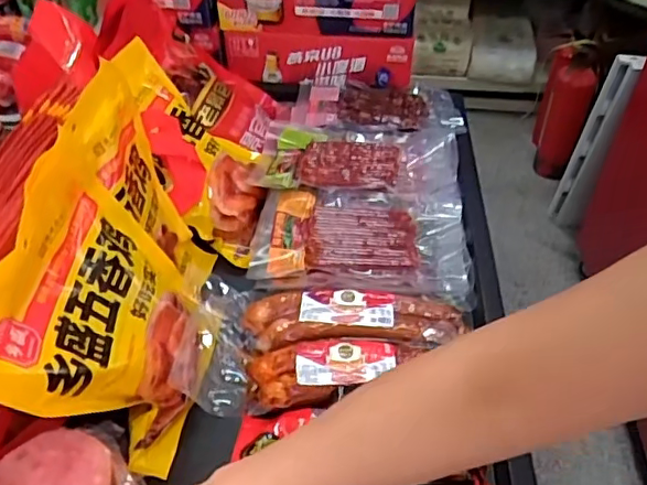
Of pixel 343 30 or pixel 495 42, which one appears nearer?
pixel 343 30

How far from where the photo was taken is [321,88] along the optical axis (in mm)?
1041

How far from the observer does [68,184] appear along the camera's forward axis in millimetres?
568

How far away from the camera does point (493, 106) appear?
2391mm

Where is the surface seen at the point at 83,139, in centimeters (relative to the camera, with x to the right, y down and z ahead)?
(-22.0, -9.5, 58.7)

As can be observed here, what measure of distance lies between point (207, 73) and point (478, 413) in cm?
75.8

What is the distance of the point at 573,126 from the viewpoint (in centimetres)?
216.0

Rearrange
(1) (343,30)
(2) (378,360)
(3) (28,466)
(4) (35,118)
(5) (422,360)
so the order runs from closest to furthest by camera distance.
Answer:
(5) (422,360)
(3) (28,466)
(4) (35,118)
(2) (378,360)
(1) (343,30)

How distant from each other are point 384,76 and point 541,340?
2.564 ft

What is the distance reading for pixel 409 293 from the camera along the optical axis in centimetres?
75.8

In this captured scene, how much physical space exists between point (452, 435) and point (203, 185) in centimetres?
52.7

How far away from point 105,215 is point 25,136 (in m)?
0.097

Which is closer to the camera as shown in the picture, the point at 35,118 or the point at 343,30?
the point at 35,118

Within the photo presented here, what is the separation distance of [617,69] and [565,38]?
26.85 inches

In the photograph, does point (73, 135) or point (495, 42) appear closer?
point (73, 135)

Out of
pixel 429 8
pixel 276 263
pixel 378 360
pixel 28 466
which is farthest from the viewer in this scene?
pixel 429 8

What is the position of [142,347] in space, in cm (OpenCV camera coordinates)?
(-17.0, 9.9, 59.7)

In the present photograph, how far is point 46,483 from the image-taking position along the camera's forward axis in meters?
0.534

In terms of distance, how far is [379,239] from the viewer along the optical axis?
789 mm

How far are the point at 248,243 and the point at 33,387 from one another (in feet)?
1.228

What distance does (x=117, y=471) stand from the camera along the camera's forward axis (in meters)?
0.549

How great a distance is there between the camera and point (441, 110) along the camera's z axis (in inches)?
38.90

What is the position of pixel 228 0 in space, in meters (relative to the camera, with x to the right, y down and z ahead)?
(-0.145, -0.373, 0.968)
